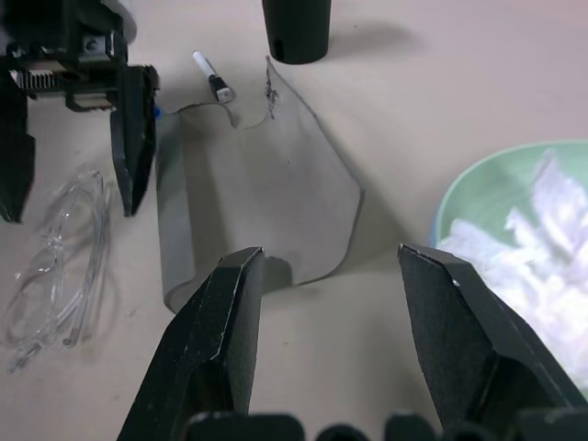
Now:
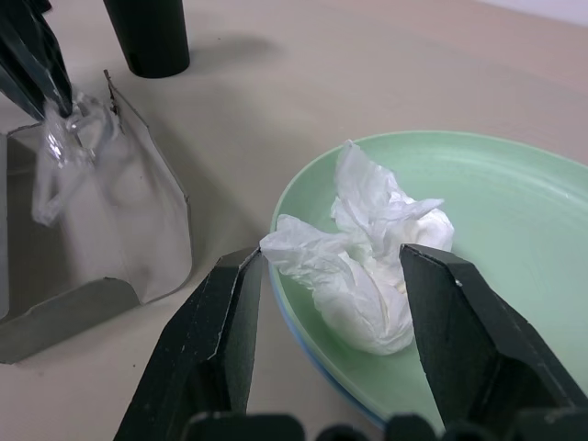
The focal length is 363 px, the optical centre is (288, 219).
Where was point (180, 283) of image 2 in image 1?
[329, 270]
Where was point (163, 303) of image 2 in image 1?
[312, 288]
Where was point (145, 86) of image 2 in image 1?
[285, 72]
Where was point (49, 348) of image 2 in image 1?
hidden
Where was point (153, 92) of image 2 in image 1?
[293, 78]
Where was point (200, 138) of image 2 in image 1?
[342, 128]
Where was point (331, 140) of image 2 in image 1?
[480, 141]
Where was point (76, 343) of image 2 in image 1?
hidden
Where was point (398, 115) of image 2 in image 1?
[559, 119]
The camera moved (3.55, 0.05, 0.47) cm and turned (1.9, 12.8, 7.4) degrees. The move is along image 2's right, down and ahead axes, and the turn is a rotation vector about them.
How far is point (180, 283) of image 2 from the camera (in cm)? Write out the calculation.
Same point in image 1: (329, 270)
Lens distortion: small
Without the rotation = (329, 270) rotated by (-1.9, -12.8, -7.4) degrees = (255, 282)
Parallax in x = 255 − 180 = 75 px
Pixels from centre = 255 − 288 = -33 px
Depth = (focal length × move right − pixels from centre × move ahead) / parallax = (363 × 3.55 − (-33) × 0.47) / 75 = (1288.65 − (-15.51)) / 75 = 1304.16 / 75 = 17.4 cm
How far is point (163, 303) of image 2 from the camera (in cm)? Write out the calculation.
Same point in image 1: (312, 288)
Lens distortion: small
Without the rotation = (312, 288) rotated by (-1.9, -12.8, -7.4) degrees = (240, 303)
Parallax in x = 240 − 163 = 77 px
Pixels from centre = 240 − 288 = -48 px
Depth = (focal length × move right − pixels from centre × move ahead) / parallax = (363 × 3.55 − (-48) × 0.47) / 77 = (1288.65 − (-22.56)) / 77 = 1311.21 / 77 = 17.0 cm
